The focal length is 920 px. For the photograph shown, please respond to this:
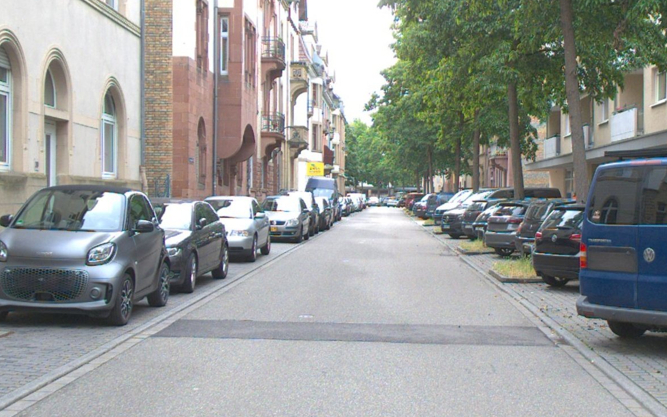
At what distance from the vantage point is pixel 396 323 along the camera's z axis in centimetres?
1133

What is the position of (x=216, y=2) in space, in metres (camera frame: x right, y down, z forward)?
(-4.15, -7.00, 33.12)

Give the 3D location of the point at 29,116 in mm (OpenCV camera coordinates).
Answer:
(-5259, -1520, 16330)

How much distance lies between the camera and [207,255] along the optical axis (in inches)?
607

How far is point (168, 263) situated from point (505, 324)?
4780 mm

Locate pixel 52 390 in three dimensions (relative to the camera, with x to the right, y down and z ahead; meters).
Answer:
(-2.15, 1.33, 7.25)

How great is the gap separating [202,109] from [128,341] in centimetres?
2216

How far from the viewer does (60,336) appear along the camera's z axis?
32.9 feet

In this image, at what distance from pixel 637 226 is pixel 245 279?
9.27 metres

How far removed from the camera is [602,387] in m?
7.72

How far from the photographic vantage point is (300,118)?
71672 mm

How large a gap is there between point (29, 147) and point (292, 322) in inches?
290

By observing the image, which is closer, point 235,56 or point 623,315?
point 623,315

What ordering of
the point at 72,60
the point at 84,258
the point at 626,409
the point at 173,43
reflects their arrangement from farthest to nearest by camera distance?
1. the point at 173,43
2. the point at 72,60
3. the point at 84,258
4. the point at 626,409

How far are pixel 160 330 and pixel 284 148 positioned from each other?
4585cm

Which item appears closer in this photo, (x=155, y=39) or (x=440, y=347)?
(x=440, y=347)

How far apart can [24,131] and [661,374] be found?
11748 millimetres

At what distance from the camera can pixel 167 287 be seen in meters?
12.9

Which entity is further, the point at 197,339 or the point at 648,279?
the point at 197,339

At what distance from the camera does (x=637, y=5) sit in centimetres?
1641

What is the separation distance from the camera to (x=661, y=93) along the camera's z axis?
112 feet

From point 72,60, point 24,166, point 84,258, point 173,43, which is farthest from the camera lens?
point 173,43

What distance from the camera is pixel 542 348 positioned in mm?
9530
